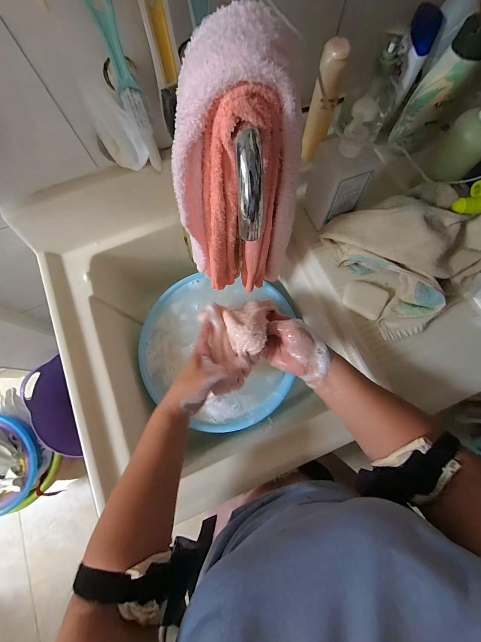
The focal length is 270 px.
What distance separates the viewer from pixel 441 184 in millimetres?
435

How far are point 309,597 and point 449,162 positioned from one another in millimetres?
587

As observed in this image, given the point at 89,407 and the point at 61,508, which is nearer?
the point at 89,407

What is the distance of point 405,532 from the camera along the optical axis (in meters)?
0.224

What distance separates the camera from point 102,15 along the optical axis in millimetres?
282

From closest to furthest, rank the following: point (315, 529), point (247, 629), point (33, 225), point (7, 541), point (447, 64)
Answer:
point (247, 629) → point (315, 529) → point (447, 64) → point (33, 225) → point (7, 541)

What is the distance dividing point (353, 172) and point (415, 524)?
1.396 ft

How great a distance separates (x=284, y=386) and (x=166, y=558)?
34.0 cm

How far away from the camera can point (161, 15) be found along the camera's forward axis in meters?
0.303

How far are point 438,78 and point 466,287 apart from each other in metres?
0.327

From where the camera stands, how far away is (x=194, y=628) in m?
0.210

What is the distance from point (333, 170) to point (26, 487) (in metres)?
1.323

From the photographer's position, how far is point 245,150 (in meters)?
0.209

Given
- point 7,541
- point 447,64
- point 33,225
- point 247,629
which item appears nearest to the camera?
point 247,629

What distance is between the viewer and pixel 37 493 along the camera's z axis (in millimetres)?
998

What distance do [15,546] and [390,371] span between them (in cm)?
168.7

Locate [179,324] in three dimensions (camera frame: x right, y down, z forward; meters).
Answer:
(-0.138, 0.007, 0.602)

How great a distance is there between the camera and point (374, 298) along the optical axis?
45.0 cm

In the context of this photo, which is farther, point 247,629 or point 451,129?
point 451,129

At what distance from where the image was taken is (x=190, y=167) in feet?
0.835

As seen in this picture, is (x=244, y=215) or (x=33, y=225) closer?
(x=244, y=215)

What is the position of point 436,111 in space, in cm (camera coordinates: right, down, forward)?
(33.3, -35.5, 44.8)

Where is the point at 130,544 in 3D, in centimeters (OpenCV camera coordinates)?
(-11.2, 22.8, 27.5)
